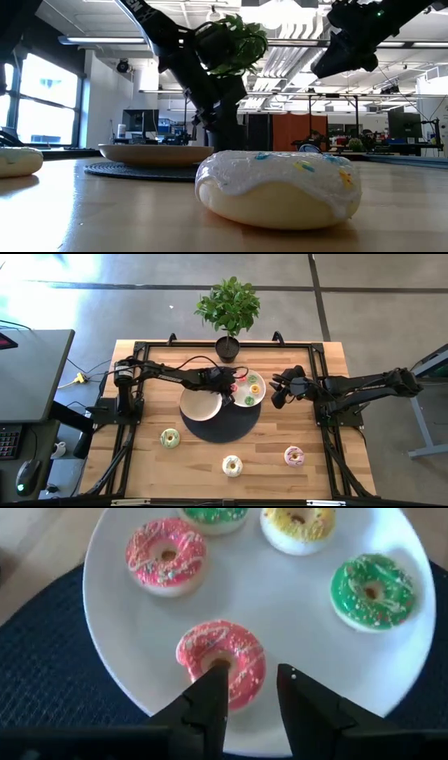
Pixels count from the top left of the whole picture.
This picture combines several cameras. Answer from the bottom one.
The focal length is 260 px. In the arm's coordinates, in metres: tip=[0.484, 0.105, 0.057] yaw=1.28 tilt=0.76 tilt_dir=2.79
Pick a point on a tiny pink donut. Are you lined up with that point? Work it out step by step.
Tiny pink donut: pixel (232, 648)
Going straight down, the gripper lands at: (253, 685)
Offset right in the picture ≈ -0.011 m
Offset up in the picture ≈ 0.018 m
Picture right, in the arm's axes = (cos(yaw), sin(yaw)) = (cos(1.28), sin(1.28)) = (0.287, 0.958)
Picture up, in the arm's axes = (-sin(yaw), cos(yaw)) = (-0.958, 0.287)
Move = offset right × picture right + offset up × picture up = -0.011 × (0.287, 0.958) + 0.018 × (-0.958, 0.287) = (-0.020, -0.005) m
New position = tip + move = (0.484, 0.105) + (-0.020, -0.005) = (0.464, 0.100) m
Length of the move = √((-0.020)² + (-0.005)²) = 0.021 m
Lined up (within 0.02 m)? 0.021 ≥ 0.02, so no
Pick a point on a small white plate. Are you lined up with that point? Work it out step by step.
Small white plate: pixel (120, 636)
Going straight down, the gripper lands at: (253, 685)
Offset right in the picture ≈ -0.069 m
Offset up in the picture ≈ 0.024 m
Picture right, in the arm's axes = (cos(yaw), sin(yaw)) = (cos(1.28), sin(1.28)) = (0.287, 0.958)
Picture up, in the arm's axes = (-sin(yaw), cos(yaw)) = (-0.958, 0.287)
Move = offset right × picture right + offset up × picture up = -0.069 × (0.287, 0.958) + 0.024 × (-0.958, 0.287) = (-0.043, -0.059) m
New position = tip + move = (0.484, 0.105) + (-0.043, -0.059) = (0.441, 0.046) m
Length of the move = √((-0.043)² + (-0.059)²) = 0.073 m
Lined up (within 0.02 m)? 0.073 ≥ 0.02, so no
